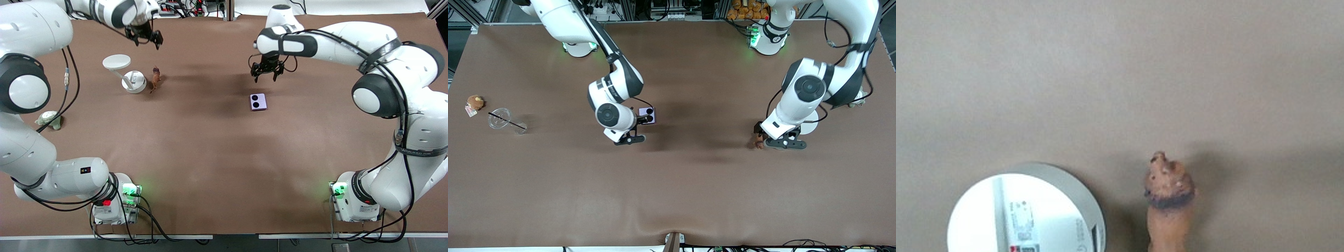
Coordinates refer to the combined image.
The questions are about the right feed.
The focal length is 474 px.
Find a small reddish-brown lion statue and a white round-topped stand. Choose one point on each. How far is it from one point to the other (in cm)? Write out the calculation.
Small reddish-brown lion statue: pixel (1168, 221), depth ≈ 31.4 cm
White round-topped stand: pixel (1024, 237), depth ≈ 35.8 cm
Offset in the image plane ≈ 11.2 cm
Depth offset = 35.8 - 31.4 = 4.4 cm
Distance = √(offset in the image plane² + depth offset²) = √(11.2² + 4.4²) = 12.0 cm
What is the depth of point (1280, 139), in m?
0.357
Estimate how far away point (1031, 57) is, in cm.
37.4
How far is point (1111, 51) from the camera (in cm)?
36.5
